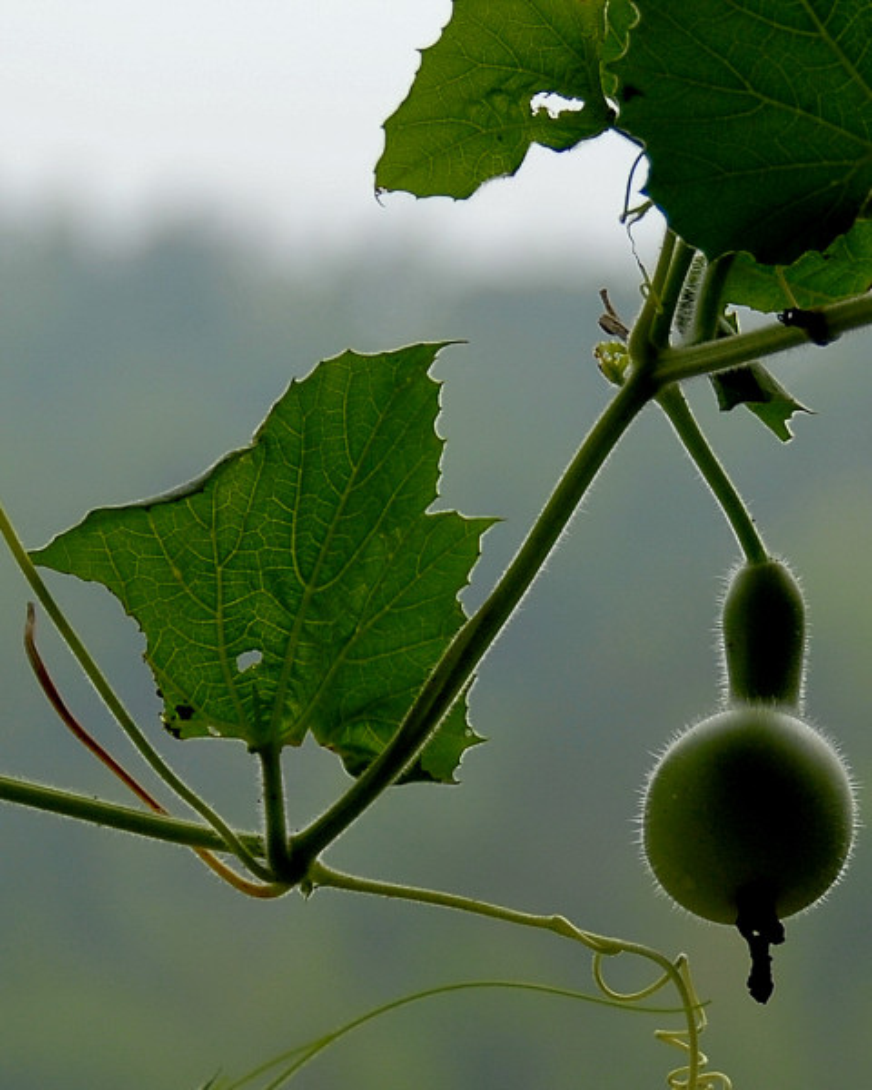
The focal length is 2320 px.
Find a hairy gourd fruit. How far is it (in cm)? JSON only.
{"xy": [751, 822], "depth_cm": 32.8}
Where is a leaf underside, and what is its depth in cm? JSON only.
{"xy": [300, 571], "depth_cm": 34.6}
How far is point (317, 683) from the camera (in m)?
0.356
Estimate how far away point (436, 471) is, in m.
0.341
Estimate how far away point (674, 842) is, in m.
0.331
